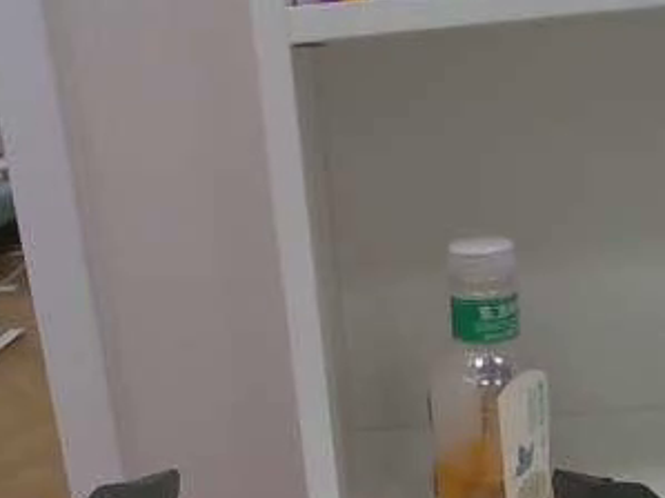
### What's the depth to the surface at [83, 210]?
0.733 metres

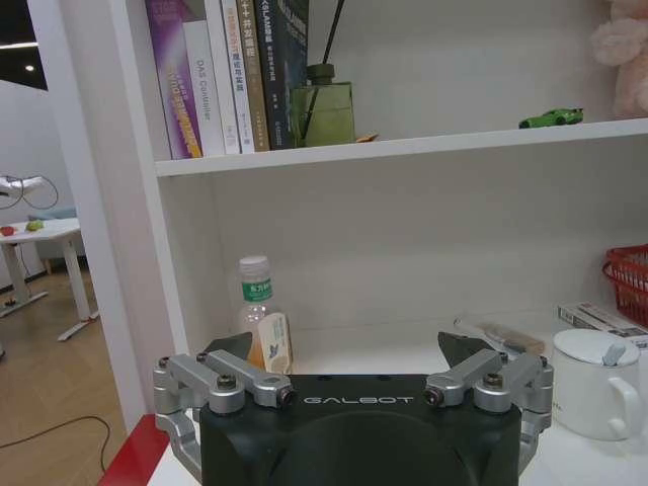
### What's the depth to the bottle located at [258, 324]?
0.544 metres

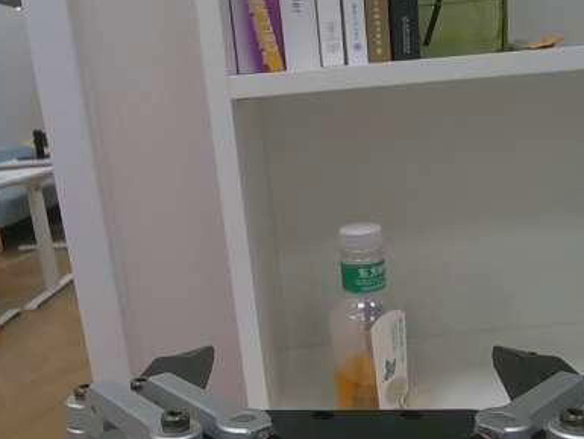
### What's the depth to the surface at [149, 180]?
0.746 metres

